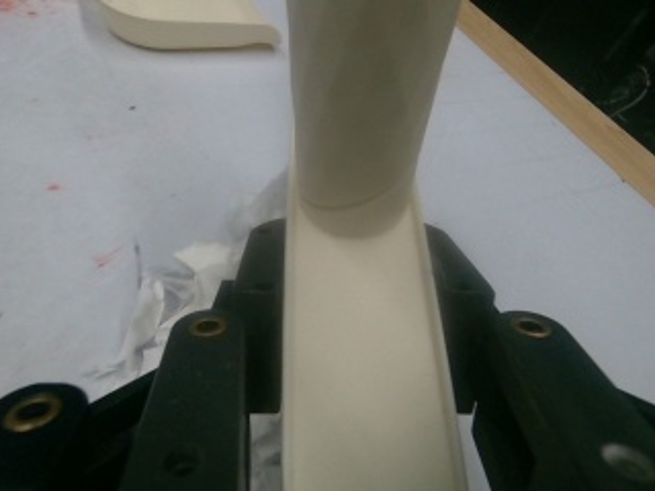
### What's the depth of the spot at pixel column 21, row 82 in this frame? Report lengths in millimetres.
Around 210 mm

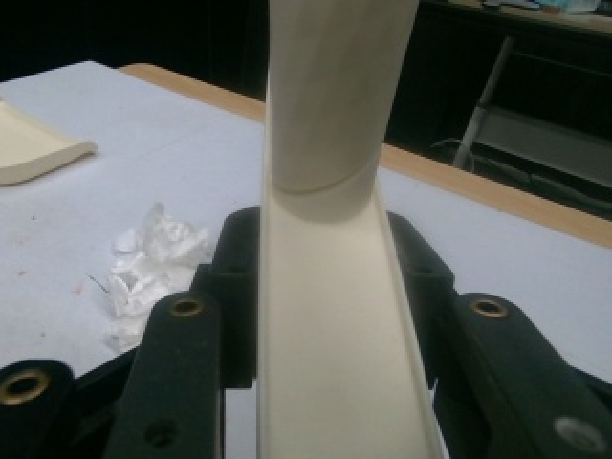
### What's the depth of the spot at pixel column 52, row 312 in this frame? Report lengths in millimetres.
Around 246 mm

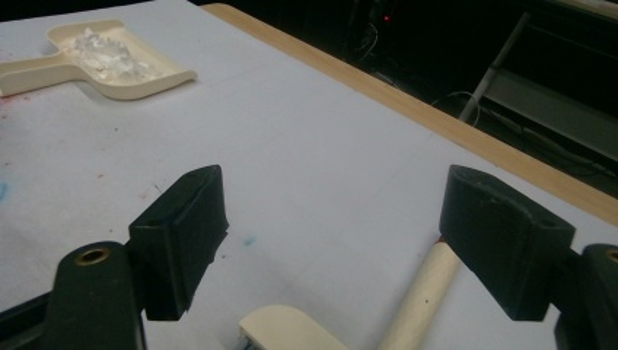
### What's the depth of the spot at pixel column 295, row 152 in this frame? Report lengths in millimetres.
Around 326 mm

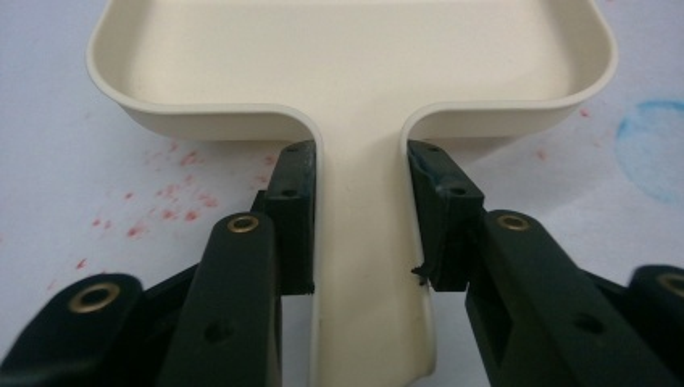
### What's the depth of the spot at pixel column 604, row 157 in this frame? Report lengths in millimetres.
Around 142 mm

